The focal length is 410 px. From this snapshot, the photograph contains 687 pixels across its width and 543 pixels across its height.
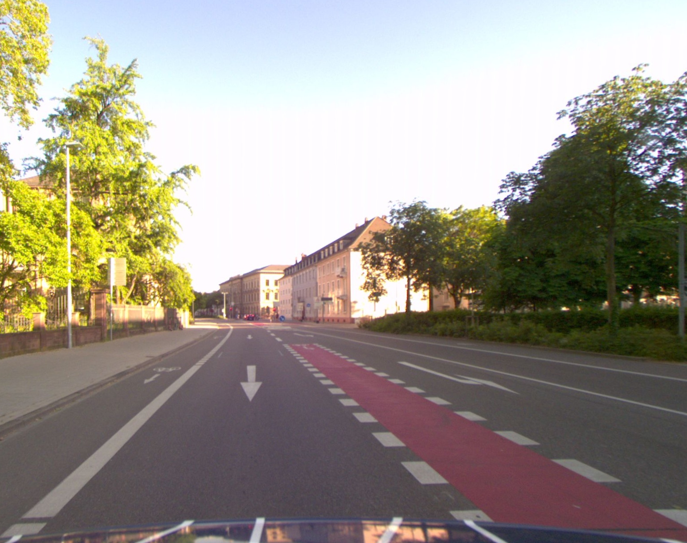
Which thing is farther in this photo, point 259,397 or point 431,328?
point 431,328

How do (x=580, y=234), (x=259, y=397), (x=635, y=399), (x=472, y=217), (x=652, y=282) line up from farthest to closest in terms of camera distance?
(x=472, y=217) → (x=652, y=282) → (x=580, y=234) → (x=635, y=399) → (x=259, y=397)

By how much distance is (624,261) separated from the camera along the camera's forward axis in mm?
28528

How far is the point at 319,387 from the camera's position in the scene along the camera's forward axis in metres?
8.81

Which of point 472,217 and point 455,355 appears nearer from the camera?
point 455,355

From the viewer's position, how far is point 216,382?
9109 millimetres

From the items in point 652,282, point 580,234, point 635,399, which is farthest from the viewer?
point 652,282

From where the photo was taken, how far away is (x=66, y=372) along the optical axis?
378 inches

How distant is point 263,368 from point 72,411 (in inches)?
235

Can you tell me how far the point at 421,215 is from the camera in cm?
3233

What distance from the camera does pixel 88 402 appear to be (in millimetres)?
6831

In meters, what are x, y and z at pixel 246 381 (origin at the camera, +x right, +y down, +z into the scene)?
(-2.34, 2.62, 9.21)

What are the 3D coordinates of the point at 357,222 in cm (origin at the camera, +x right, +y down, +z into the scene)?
(170, -847, 7626)

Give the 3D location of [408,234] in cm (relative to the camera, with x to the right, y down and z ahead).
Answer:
(439, -265, 3246)

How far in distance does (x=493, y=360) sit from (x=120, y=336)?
1924cm

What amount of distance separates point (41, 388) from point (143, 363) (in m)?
4.68

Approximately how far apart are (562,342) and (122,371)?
59.8 feet

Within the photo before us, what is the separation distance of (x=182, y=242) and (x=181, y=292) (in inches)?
196

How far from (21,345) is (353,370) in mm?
11248

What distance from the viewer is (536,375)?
444 inches

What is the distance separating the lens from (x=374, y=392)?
327 inches

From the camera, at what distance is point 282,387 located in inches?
342

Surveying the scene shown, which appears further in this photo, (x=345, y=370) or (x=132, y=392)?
(x=345, y=370)
